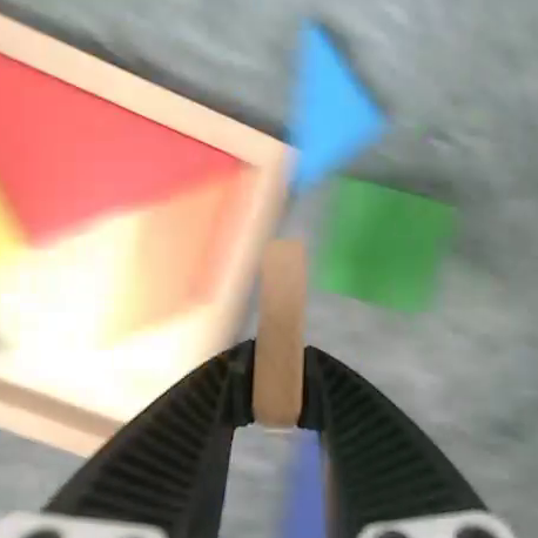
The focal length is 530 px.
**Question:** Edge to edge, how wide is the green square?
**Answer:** 3.7 cm.

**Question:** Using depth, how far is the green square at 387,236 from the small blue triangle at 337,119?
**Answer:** 3.7 cm.

